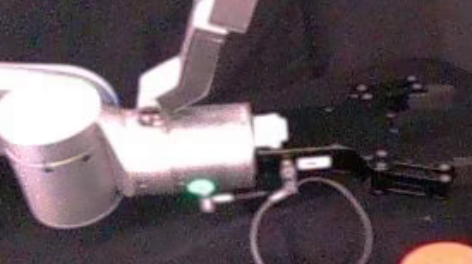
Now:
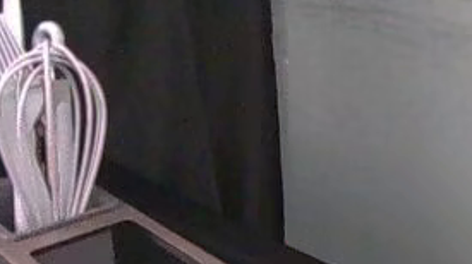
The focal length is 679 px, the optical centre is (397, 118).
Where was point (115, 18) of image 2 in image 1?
out of view
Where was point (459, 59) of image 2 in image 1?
out of view
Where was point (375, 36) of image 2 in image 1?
out of view
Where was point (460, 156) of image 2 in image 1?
out of view
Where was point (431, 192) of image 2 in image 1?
out of view
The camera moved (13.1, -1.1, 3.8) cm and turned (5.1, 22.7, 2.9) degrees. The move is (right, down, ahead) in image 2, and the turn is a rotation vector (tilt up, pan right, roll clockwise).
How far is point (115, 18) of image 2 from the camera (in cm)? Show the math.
Match in image 1: out of view, so can't triangulate
Estimated depth ≈ 89.2 cm
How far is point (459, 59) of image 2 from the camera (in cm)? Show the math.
Match in image 1: out of view, so can't triangulate
Estimated depth ≈ 80.4 cm
